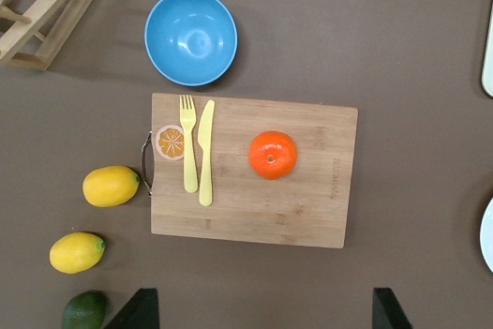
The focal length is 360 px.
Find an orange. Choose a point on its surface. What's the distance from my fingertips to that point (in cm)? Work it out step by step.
Where the fingertips would meet: pixel (267, 296), depth ≈ 16.4 cm
Orange: pixel (273, 150), depth ≈ 53.5 cm
Ahead = object depth − fingertip depth = 53.5 − 16.4 = 37.1 cm
Right of the fingertips ≈ -1.4 cm
Down from the fingertips ≈ -7.4 cm
Distance = √(ahead² + right² + down²) = √(37.1² + (-1.4)² + (-7.4)²) = 37.9 cm
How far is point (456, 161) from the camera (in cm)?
60.2
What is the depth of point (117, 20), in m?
0.57
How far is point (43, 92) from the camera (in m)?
0.59
